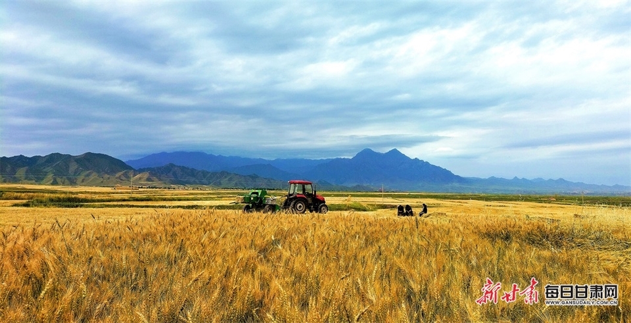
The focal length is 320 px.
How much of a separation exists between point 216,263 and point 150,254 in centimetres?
127

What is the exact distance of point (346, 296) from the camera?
9.72 ft

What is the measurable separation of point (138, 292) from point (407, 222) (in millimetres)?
7440

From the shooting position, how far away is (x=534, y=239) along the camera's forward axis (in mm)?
8344

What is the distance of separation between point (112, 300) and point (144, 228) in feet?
14.3

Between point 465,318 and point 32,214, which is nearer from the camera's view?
point 465,318

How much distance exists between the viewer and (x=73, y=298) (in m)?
2.89

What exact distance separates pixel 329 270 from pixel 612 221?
1103 cm

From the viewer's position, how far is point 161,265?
13.6 ft

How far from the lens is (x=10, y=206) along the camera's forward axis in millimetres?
27500

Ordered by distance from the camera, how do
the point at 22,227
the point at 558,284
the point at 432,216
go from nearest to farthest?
the point at 558,284 → the point at 22,227 → the point at 432,216

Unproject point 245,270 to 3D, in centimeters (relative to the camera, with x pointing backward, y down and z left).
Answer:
(-403, 137, 89)

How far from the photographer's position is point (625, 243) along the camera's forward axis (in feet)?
24.5

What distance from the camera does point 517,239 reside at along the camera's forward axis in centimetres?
789

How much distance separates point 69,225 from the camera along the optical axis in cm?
779

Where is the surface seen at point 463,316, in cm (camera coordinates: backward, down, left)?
(-285, 139, -133)

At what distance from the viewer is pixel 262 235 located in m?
6.32

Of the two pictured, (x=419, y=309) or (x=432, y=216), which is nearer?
(x=419, y=309)

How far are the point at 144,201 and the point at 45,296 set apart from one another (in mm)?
49824

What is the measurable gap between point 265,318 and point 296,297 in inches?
13.5

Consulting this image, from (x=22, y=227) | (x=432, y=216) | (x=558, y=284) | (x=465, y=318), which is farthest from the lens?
(x=432, y=216)

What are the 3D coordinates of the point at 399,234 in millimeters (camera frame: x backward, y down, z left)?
(-7059, 1620, -1875)

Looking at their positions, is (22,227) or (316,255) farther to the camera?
(22,227)
